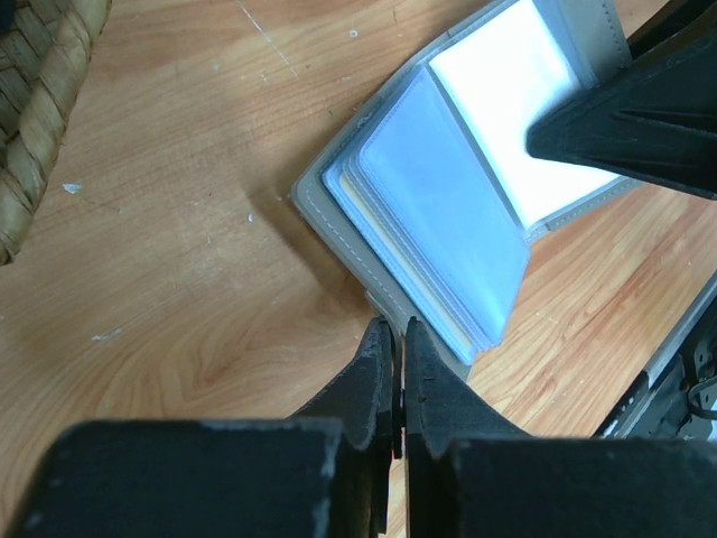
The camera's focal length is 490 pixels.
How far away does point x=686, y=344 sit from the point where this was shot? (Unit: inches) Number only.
13.7
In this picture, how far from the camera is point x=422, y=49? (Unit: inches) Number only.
7.4
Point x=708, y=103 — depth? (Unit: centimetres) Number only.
16.4
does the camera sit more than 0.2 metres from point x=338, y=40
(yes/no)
No.
